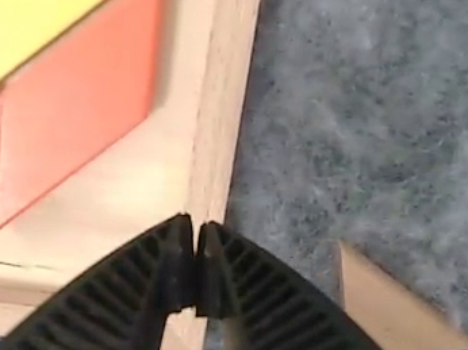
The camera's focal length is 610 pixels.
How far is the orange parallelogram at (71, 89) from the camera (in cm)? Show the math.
Actual span ≈ 2.8 cm
Edge pixels: (43, 53), (113, 142)
Span in the image = √((113 - 43)² + (142 - 53)²) = 113 px
Depth = focal length × actual span / span in the image = 610 × 2.8 / 113 = 15.1 cm
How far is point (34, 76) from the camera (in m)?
0.152
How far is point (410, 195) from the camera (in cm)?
16.5
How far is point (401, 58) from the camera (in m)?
0.158
